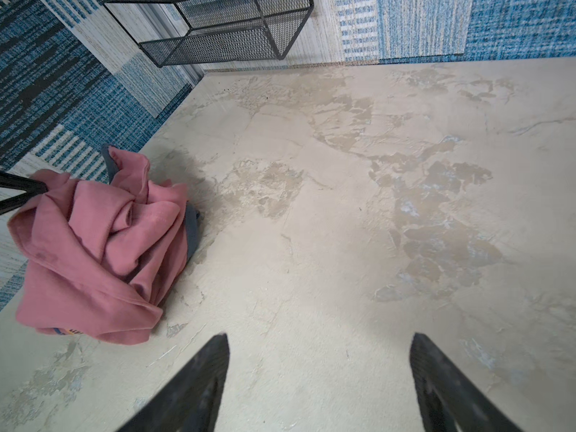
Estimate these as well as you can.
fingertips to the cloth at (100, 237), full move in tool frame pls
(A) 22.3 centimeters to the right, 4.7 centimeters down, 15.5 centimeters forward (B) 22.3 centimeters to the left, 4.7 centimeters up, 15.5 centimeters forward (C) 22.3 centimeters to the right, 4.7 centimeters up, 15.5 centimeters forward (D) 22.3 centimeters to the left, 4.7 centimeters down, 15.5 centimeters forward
(D)
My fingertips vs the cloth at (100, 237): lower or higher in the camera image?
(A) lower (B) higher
(A)
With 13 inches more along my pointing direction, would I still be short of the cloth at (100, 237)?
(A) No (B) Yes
(A)
